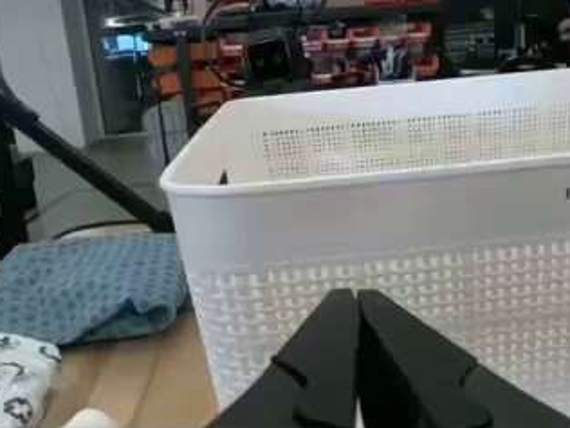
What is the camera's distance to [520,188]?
0.154 metres

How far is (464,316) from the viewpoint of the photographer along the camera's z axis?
6.66 inches

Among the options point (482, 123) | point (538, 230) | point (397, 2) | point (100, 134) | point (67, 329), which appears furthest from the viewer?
point (100, 134)

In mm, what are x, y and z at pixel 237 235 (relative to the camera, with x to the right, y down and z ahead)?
(-13, 6, 163)

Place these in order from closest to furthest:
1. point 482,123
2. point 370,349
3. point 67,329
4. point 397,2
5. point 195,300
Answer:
point 370,349
point 195,300
point 482,123
point 67,329
point 397,2

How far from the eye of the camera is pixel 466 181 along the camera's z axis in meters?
0.154

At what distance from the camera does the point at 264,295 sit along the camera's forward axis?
169 mm

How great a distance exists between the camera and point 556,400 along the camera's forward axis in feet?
0.589

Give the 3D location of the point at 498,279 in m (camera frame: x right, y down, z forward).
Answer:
(0.061, 0.018, 0.165)

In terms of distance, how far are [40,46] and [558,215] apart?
4.737 m

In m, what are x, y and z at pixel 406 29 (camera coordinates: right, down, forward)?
(0.426, -0.644, 2.030)

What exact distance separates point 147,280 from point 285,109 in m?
0.219

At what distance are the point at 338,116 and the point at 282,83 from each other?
16.4 cm

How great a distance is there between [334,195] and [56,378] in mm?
374

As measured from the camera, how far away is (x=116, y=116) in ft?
14.858

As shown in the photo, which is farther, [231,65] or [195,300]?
[231,65]

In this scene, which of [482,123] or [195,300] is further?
[482,123]

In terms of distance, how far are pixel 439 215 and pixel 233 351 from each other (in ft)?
0.241

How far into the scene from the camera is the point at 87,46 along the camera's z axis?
14.372 feet

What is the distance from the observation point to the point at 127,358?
508mm

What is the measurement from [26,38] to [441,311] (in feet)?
15.612

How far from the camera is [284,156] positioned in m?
0.434

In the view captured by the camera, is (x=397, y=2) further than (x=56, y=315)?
Yes
